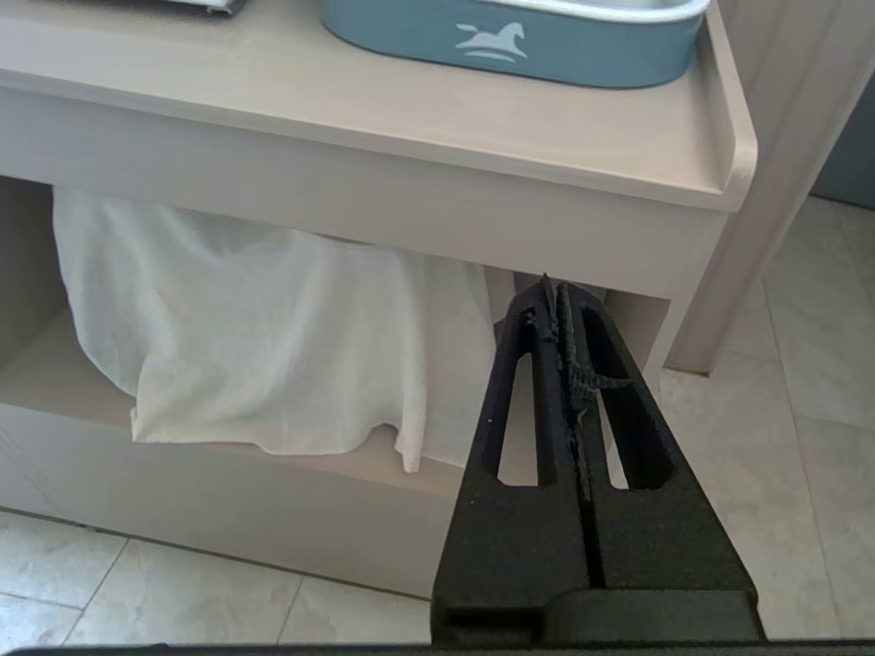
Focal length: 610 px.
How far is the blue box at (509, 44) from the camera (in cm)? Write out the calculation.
Actual span ≈ 27.7 cm
Endpoints: (354, 44), (694, 44)
Span in pixels = 694 - 354 = 340 px
Depth = focal length * actual span / span in pixels = 610 * 27.7 / 340 = 49.7 cm
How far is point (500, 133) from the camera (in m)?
0.426
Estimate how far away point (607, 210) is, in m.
0.430
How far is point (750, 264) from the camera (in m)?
1.261
